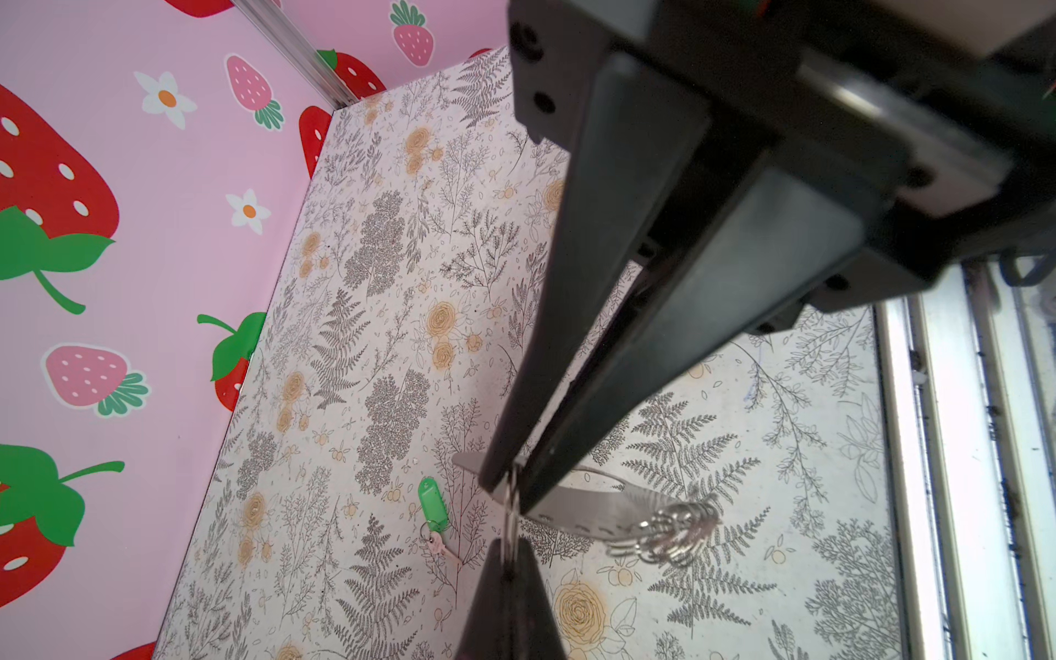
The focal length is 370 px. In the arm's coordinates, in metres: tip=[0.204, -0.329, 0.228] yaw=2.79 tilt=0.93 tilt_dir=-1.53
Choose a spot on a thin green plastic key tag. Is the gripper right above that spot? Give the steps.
Thin green plastic key tag: at (434, 512)
Where the gripper would land: (641, 517)
Error right in the picture ≈ -0.187 m
Error up in the picture ≈ 0.003 m
Picture right, in the arm's axes = (cos(yaw), sin(yaw)) = (cos(2.79), sin(2.79)) = (-0.939, 0.344)
Picture up, in the arm's axes = (-sin(yaw), cos(yaw)) = (-0.344, -0.939)
Move = error right × picture right + error up × picture up = -0.187 × (-0.939, 0.344) + 0.003 × (-0.344, -0.939) = (0.175, -0.067) m
Target = tip + move = (0.204, -0.329) + (0.175, -0.067) = (0.379, -0.396) m
Length of the move = √(0.175² + (-0.067)²) = 0.187 m
Lined up (within 0.02 m)? 0.187 ≥ 0.02, so no
